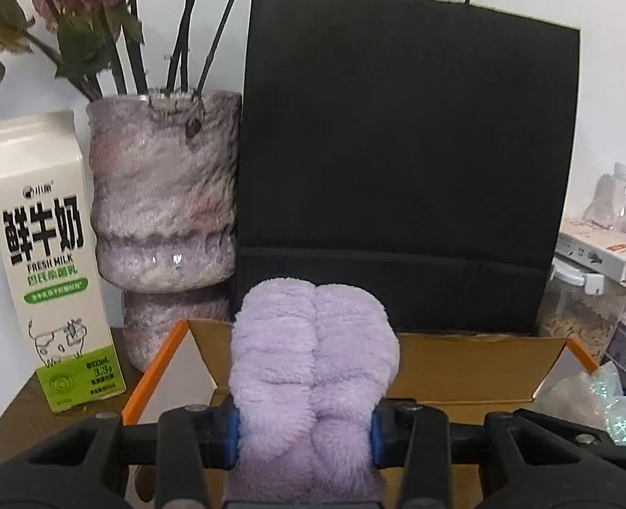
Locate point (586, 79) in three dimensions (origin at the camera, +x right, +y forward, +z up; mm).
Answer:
(305, 357, 203)

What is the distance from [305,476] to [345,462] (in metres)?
0.01

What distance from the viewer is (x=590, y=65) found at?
0.35m

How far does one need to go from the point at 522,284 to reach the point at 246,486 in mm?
281

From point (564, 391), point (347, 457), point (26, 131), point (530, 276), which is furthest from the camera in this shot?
point (530, 276)

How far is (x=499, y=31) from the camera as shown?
246mm

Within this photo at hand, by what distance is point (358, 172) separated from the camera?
28.5 centimetres

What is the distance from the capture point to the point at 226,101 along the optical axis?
0.27 metres

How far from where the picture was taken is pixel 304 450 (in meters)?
0.10

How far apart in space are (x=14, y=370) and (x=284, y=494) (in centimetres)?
56.8

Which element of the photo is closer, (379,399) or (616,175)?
(379,399)

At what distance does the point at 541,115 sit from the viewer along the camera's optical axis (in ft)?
0.85

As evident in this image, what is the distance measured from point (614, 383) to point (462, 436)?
0.345 ft

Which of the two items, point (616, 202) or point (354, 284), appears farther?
point (616, 202)

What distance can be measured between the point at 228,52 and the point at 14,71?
0.835 ft

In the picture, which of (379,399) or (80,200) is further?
(80,200)

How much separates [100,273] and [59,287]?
3.8 cm

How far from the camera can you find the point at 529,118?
26.1cm

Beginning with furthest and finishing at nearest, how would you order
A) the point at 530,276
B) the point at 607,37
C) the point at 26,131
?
the point at 607,37
the point at 530,276
the point at 26,131

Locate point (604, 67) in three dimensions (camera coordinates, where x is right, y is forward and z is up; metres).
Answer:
(0.335, 0.350, 0.224)

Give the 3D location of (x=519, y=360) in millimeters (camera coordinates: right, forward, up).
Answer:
(175, 306, -86)

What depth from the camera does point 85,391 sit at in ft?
0.95

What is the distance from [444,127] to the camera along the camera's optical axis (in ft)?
0.90
